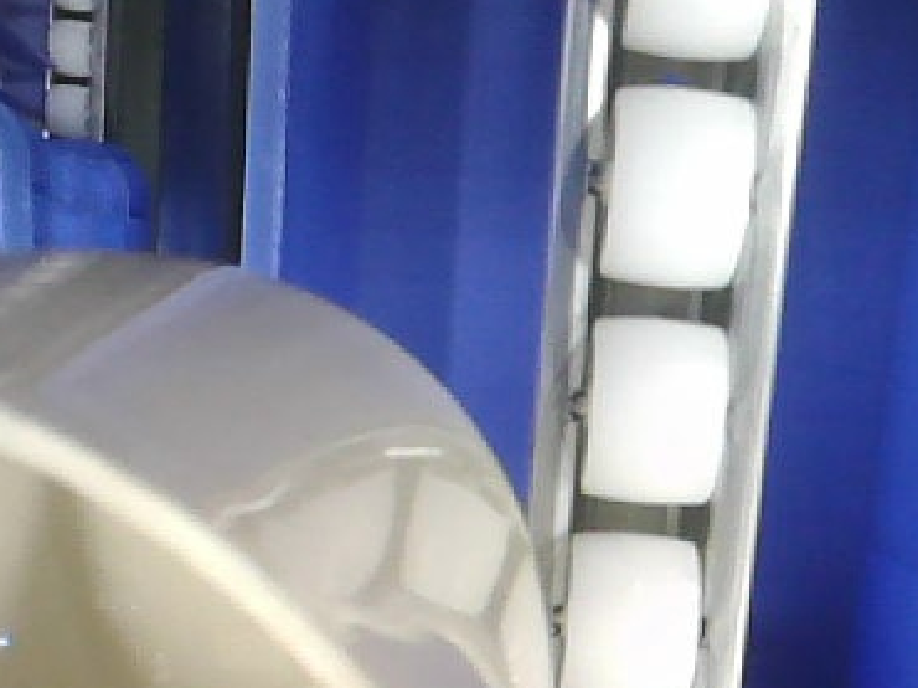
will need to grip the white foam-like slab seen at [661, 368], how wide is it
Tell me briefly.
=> Looks like 23 millimetres.
